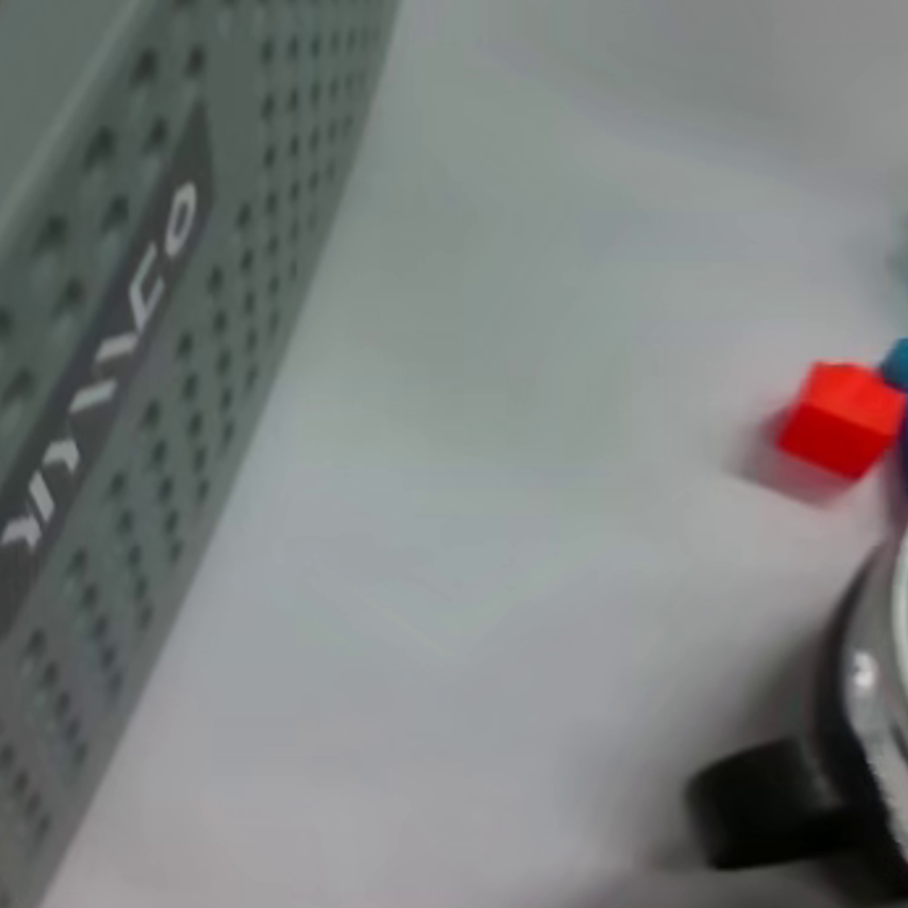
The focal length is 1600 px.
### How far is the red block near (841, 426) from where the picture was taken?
approximately 26.5 centimeters

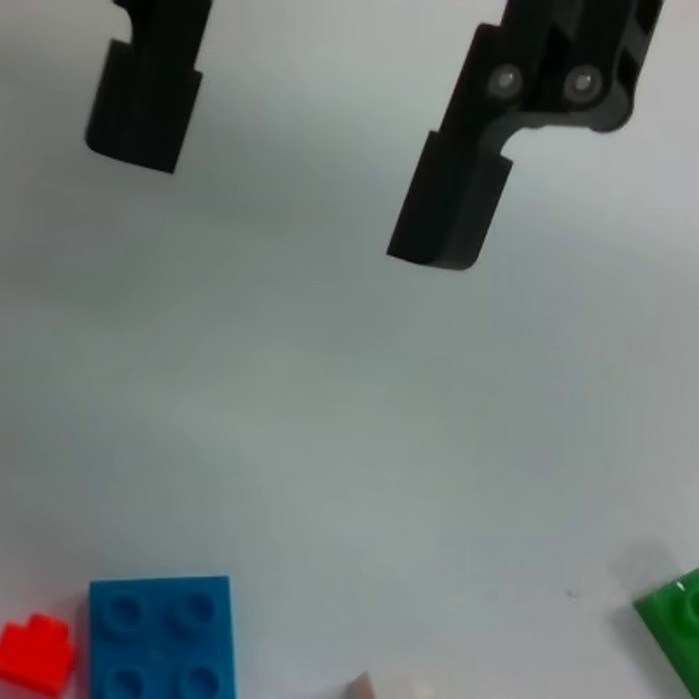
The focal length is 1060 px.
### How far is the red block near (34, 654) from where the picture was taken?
approximately 22.0 centimeters

